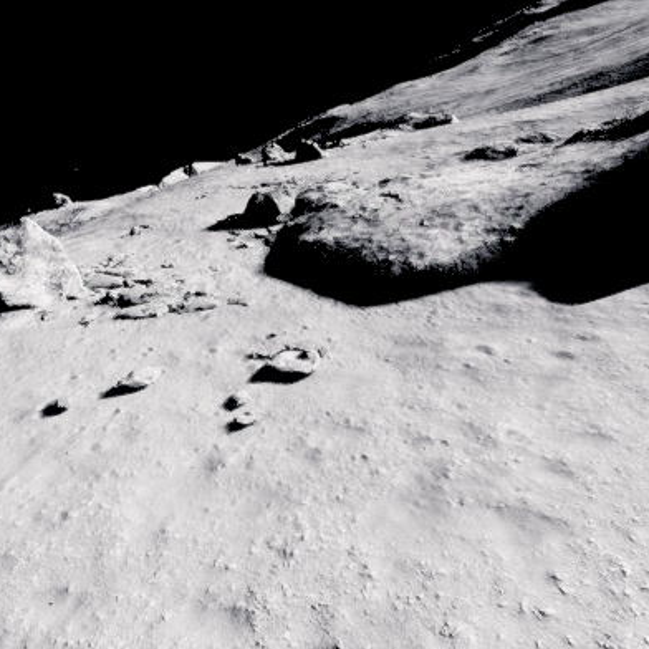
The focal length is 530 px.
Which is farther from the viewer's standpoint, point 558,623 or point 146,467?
point 146,467

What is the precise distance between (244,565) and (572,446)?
5.28m

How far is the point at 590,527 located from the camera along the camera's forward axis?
6.80 m

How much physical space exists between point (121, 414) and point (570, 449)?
9474mm

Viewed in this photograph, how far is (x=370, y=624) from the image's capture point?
6391mm

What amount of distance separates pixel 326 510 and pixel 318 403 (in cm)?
359

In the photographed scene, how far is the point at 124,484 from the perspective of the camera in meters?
10.2

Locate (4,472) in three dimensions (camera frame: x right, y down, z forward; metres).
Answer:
(-6.18, 2.80, 11.07)

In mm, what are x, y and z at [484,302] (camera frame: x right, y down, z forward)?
(4943, -749, 15947)

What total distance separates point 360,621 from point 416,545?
127cm

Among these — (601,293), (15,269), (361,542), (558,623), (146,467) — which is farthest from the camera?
(15,269)

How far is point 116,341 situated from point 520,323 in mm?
11953

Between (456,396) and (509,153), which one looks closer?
(456,396)

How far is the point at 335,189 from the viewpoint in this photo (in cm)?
3256

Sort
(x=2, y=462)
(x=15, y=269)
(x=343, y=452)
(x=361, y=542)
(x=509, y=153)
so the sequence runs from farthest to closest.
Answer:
(x=509, y=153)
(x=15, y=269)
(x=2, y=462)
(x=343, y=452)
(x=361, y=542)

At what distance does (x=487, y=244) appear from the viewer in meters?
18.2

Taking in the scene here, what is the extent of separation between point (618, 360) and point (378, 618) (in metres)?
7.41

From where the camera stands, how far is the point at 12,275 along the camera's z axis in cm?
2061

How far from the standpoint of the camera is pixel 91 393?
1382 centimetres

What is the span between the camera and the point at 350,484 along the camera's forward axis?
888 cm

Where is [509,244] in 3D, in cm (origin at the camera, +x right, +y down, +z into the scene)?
(658, -291, 1817)

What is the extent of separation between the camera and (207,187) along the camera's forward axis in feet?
168

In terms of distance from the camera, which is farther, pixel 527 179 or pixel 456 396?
pixel 527 179
